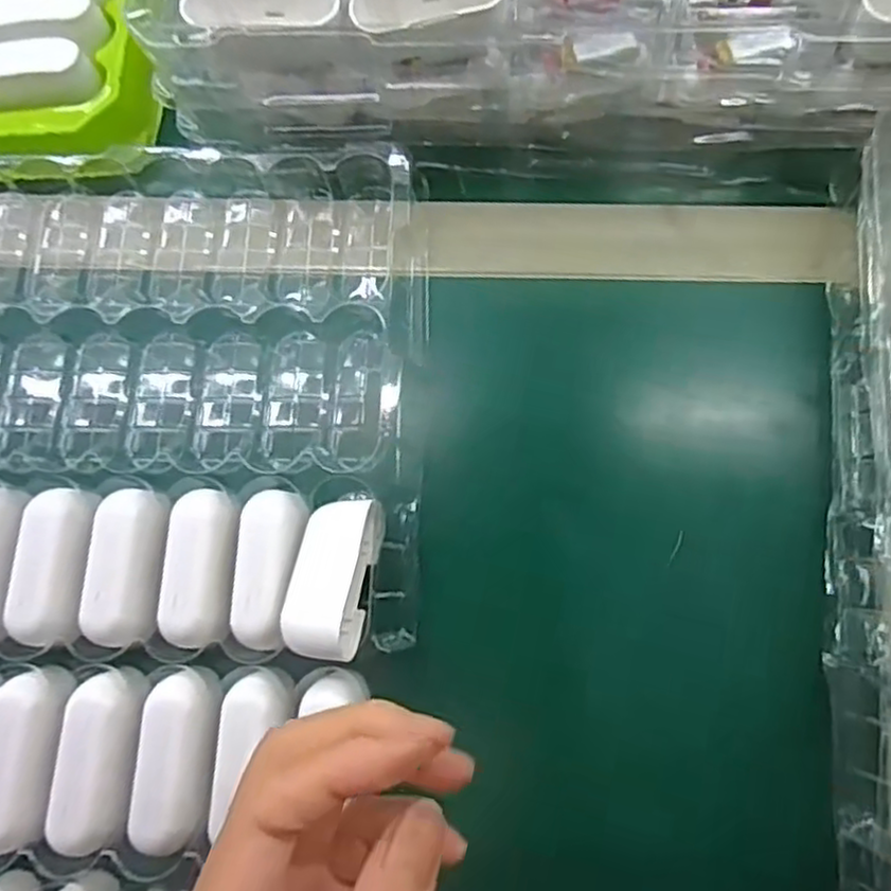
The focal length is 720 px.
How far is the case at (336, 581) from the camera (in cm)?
29.0
